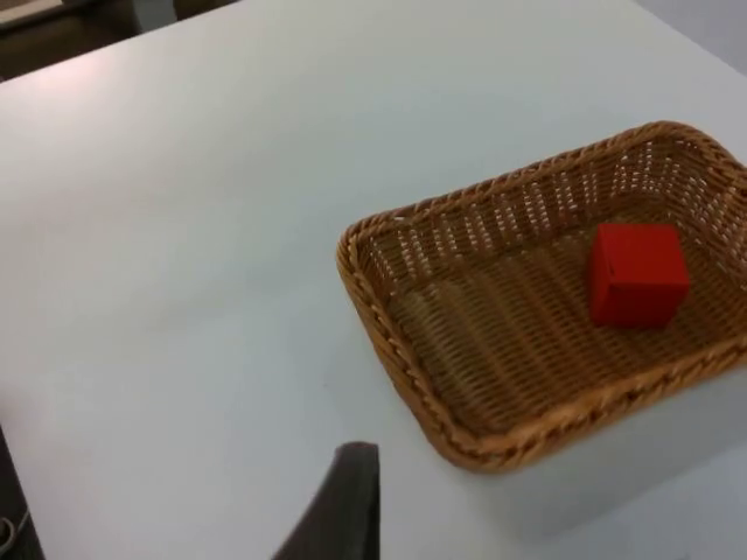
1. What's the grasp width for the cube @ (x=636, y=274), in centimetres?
6.1
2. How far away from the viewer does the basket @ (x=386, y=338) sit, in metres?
0.426
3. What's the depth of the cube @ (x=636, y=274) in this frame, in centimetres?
44.2
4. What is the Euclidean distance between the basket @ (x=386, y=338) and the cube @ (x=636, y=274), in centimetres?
16.0
